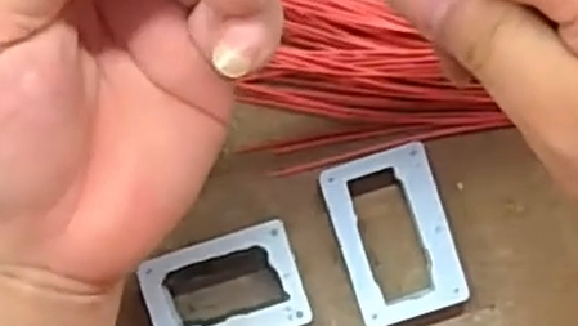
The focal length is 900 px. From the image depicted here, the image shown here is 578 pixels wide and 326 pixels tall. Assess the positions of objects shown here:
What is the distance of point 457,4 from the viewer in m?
0.237

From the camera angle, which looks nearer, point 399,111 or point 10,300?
point 10,300

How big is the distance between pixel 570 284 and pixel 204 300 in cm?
13.8

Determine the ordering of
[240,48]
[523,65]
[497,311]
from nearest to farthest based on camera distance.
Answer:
[240,48], [523,65], [497,311]

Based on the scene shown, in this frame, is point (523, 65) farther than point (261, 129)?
No

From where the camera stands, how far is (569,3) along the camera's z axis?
22.2 centimetres

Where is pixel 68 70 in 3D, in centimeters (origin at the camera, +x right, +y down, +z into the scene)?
(-5.5, -2.3, 22.7)

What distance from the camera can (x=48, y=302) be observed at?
24.7cm

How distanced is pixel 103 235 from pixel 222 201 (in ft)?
0.346

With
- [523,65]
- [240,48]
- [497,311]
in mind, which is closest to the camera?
[240,48]

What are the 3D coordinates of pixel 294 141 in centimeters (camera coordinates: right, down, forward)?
(0.2, -0.8, 34.4)

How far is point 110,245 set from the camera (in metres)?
0.242

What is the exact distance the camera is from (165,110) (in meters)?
0.246

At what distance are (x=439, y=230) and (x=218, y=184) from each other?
0.085 m

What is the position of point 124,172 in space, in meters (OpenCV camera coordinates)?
(-0.044, 0.002, 0.240)

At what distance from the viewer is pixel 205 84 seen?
0.249 meters

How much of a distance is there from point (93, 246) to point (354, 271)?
0.117m

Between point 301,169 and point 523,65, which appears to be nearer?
point 523,65

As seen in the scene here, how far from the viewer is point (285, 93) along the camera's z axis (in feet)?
1.122

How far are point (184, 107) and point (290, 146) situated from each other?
100 mm

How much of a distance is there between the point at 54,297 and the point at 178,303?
0.311 feet

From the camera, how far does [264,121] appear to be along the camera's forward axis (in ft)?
1.127

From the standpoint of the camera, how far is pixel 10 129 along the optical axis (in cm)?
21.5
